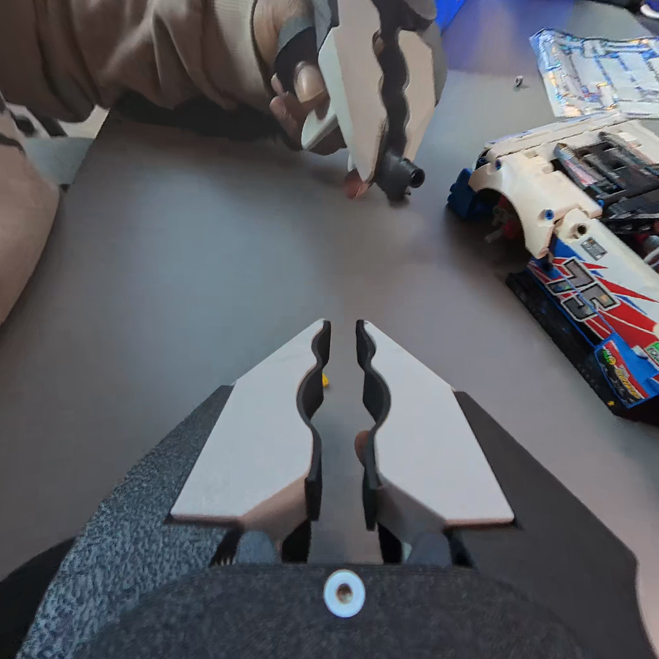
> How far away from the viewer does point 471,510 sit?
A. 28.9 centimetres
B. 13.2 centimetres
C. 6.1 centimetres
C. 6.1 centimetres
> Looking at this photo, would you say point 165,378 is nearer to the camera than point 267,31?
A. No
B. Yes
B. Yes
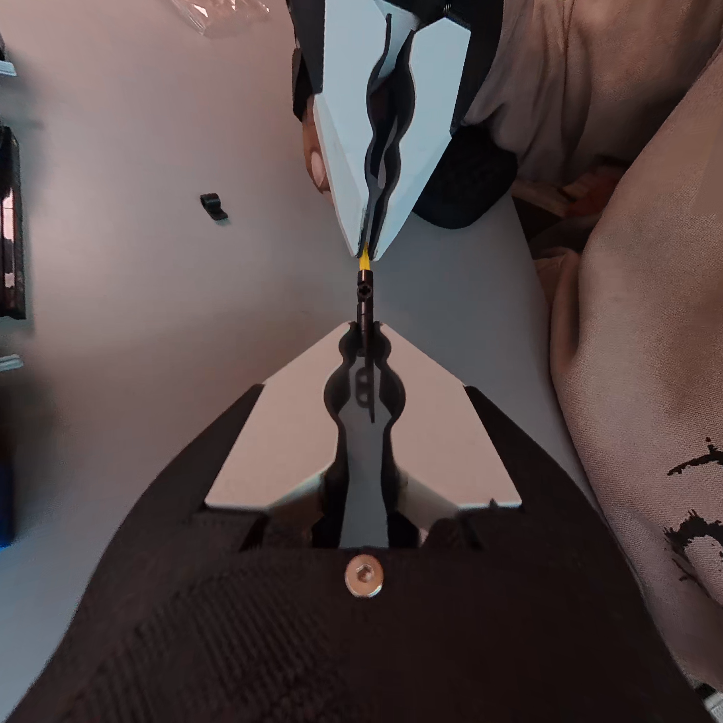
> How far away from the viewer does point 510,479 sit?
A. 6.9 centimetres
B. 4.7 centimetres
A. 6.9 centimetres
